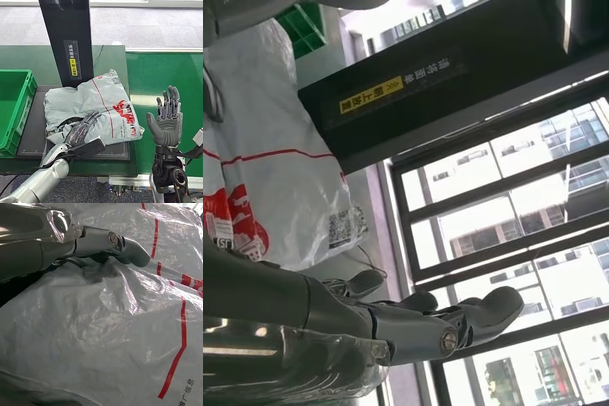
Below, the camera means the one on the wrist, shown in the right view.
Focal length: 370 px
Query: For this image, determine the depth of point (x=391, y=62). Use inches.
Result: 19.6 inches.
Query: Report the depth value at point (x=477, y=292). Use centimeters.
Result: 327.0 centimeters.
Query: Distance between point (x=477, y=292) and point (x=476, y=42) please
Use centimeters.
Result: 304.1 centimeters.
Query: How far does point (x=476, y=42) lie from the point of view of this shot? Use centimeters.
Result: 45.9 centimeters.
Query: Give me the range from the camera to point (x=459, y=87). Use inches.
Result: 17.8 inches.
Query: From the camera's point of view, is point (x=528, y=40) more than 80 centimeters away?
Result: No.
